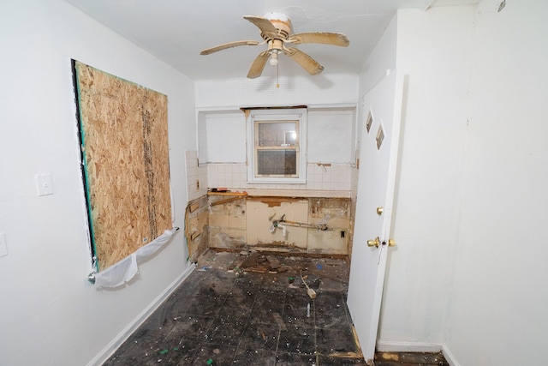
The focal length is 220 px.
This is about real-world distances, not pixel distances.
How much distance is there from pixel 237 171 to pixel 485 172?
8.99 feet

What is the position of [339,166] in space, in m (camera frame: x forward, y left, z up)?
(3.15, -0.92, 0.23)

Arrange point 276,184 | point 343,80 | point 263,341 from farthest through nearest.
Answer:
point 276,184 > point 343,80 > point 263,341

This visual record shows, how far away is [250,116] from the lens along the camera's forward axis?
3250mm

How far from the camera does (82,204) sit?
4.80 feet

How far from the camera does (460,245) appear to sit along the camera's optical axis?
150 centimetres

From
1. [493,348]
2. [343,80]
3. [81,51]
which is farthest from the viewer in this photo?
[343,80]

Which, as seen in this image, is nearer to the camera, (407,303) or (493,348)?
(493,348)

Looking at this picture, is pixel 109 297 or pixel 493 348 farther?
pixel 109 297

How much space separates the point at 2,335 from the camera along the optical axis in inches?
42.1

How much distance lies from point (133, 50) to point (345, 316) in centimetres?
296

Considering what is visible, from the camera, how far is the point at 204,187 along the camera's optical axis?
3.26 m

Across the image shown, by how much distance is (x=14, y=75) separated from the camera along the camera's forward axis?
110 cm

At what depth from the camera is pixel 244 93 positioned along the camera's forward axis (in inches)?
112

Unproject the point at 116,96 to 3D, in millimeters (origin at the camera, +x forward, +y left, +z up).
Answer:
(1670, 1176, 644)

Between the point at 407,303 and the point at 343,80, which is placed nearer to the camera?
the point at 407,303

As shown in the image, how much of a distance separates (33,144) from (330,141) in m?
2.88

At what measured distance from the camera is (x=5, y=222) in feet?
3.54

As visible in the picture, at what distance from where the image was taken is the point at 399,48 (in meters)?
1.42

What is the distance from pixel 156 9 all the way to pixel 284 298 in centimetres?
259

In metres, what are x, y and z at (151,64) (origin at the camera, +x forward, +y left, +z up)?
(2.07, 1.13, 1.09)

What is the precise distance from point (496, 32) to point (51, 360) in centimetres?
309

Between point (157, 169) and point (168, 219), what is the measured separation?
544 millimetres
